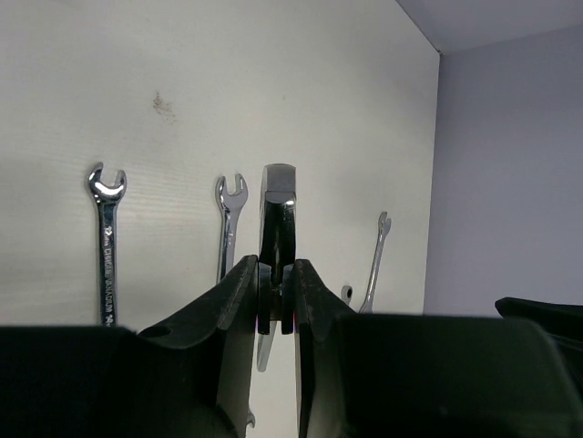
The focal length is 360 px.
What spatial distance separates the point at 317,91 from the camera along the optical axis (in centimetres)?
39.5

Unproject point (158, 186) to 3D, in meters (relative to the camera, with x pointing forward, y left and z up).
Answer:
(0.255, 0.093, 0.027)

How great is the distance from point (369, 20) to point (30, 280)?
486mm

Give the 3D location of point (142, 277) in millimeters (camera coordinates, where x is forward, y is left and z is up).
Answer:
(251, 103, -37)

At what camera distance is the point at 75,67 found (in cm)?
20.8

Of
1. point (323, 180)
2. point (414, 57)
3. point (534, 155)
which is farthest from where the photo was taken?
point (534, 155)

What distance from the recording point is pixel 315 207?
1.343 ft

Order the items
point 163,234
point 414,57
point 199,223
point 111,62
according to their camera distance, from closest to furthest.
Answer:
point 111,62
point 163,234
point 199,223
point 414,57

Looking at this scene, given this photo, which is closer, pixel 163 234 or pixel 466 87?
pixel 163 234

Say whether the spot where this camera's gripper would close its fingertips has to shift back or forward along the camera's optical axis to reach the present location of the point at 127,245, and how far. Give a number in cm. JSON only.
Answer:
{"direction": "forward", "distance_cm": 9.1}

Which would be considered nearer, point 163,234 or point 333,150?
point 163,234

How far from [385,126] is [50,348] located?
21.86 inches

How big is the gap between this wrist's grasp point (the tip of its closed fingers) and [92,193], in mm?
140

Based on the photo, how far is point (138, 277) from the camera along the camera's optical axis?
248 millimetres

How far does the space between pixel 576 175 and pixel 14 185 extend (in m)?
0.79

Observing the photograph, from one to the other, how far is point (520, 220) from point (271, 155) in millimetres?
572

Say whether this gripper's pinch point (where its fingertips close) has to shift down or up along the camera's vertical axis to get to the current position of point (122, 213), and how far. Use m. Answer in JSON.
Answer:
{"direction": "up", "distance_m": 0.025}

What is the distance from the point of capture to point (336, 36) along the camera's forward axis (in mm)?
416

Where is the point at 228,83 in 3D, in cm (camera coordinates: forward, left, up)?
(29.7, 5.0, 11.8)

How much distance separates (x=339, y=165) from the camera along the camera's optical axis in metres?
0.44

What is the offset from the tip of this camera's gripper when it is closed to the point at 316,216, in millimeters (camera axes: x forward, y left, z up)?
(263, -39, 26)

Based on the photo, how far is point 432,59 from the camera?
0.68 meters

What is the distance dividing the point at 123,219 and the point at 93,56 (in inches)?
4.02

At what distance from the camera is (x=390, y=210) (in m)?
0.57

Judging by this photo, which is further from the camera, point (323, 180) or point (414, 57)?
point (414, 57)

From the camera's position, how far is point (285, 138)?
35.9cm

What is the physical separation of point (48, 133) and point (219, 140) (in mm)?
126
